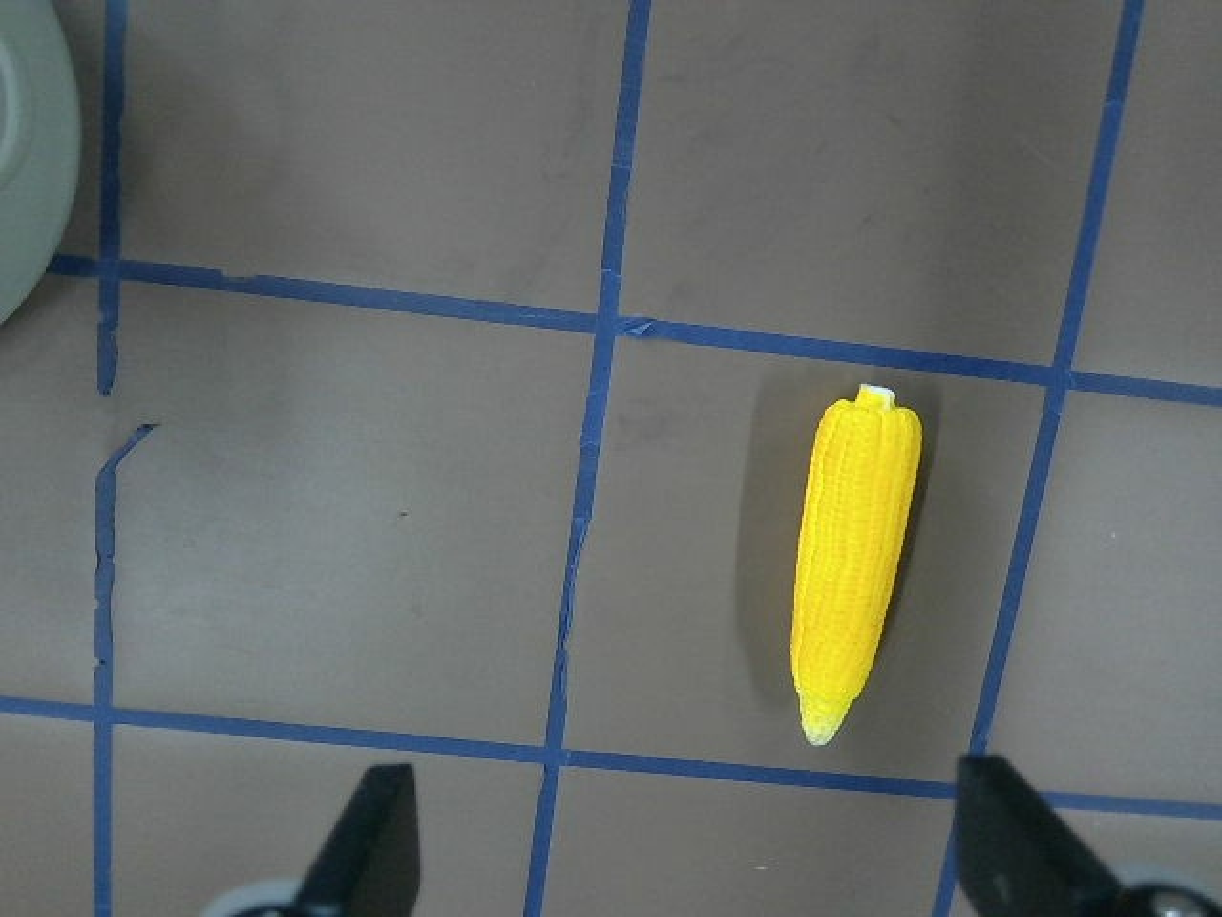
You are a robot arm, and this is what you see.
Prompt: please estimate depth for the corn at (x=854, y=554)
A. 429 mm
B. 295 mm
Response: A.

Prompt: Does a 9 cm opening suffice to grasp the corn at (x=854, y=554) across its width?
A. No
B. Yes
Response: B.

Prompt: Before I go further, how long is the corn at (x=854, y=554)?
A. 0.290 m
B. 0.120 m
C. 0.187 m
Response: C.

